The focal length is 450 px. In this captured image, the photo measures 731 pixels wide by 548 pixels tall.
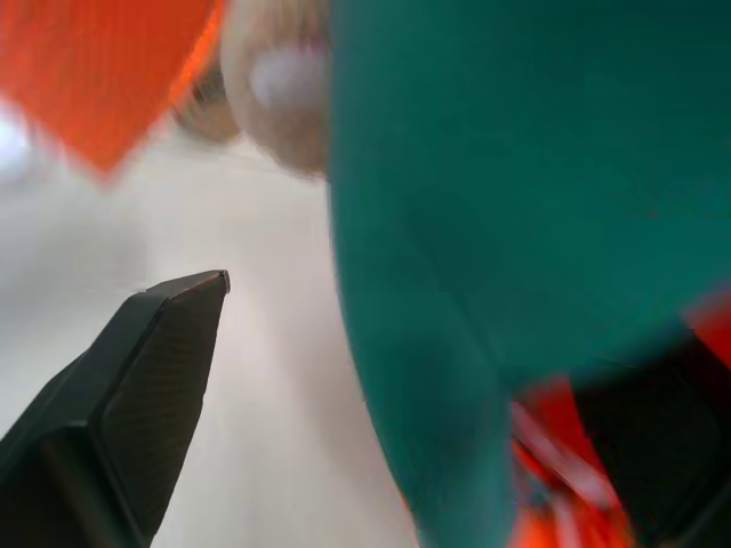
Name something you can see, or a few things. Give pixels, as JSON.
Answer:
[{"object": "teal strap", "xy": [481, 227]}]

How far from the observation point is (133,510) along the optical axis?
6.0 centimetres

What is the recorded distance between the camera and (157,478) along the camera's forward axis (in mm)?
65

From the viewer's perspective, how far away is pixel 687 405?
2.39 inches

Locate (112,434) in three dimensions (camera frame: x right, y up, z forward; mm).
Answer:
(-31, -20, 56)

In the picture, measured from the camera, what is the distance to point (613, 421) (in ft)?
0.237

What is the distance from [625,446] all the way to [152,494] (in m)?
0.072

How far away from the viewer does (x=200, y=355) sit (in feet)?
0.257

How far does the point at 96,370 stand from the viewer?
61 mm

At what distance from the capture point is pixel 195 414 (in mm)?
78

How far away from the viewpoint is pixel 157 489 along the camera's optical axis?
65 mm

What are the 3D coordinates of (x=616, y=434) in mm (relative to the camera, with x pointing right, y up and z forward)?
(41, -26, 72)
